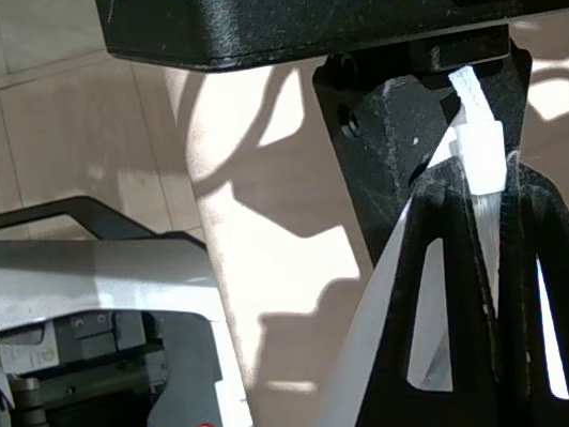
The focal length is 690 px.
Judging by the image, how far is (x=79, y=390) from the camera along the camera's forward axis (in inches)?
36.45

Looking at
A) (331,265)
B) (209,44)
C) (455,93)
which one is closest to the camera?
(209,44)

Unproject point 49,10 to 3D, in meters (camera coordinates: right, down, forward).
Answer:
(-0.412, -0.369, 1.344)

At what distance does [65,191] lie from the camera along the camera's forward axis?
1234 mm

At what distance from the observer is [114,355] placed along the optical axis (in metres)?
0.908

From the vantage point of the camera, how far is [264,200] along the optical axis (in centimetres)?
28.8

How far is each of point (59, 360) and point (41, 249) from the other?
0.135m

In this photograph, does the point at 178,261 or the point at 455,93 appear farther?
the point at 178,261

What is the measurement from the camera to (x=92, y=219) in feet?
3.026

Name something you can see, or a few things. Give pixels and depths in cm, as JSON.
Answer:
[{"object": "bag", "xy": [481, 157], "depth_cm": 12.4}]

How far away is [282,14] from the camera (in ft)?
0.319

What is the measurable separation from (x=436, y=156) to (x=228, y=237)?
16.8 centimetres

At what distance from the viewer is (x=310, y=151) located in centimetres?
28.9

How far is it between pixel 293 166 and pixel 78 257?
2.129 ft

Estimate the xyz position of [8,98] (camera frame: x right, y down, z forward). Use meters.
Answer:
(-0.466, -0.200, 1.305)

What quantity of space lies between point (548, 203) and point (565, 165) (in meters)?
0.178

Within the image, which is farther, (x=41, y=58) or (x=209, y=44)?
(x=41, y=58)

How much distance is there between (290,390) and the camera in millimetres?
272
